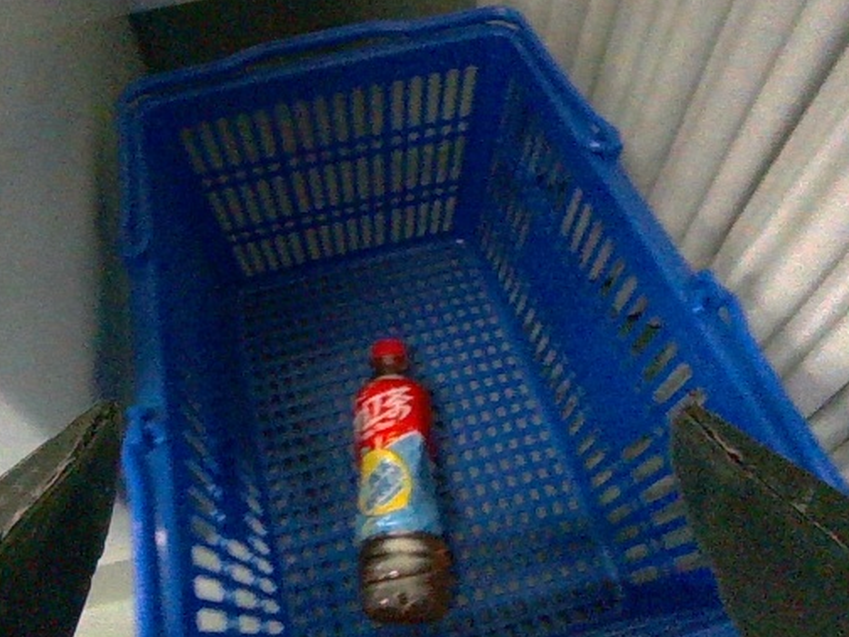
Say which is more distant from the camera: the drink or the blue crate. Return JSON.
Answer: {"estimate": "blue crate"}
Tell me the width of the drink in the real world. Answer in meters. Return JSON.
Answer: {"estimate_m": 0.058}
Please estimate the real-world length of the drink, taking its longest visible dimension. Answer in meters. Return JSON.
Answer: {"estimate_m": 0.236}
